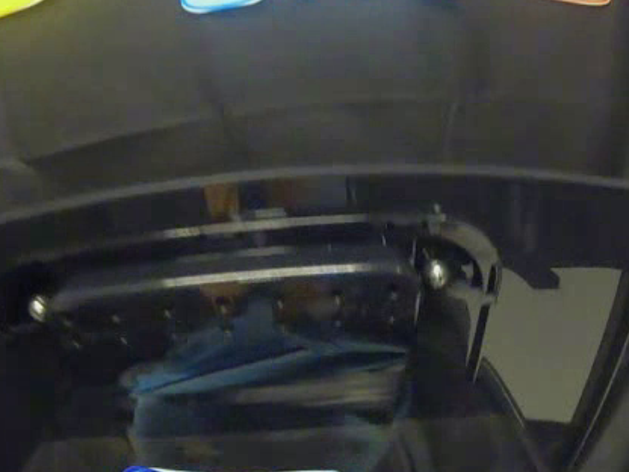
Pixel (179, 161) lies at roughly 665 millimeters from the camera.
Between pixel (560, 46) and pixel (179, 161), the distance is 596 millimeters.
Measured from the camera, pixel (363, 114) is 656 millimeters away.
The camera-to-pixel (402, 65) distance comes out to 633 millimeters.
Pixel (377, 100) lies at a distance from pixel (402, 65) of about 69 millimeters.
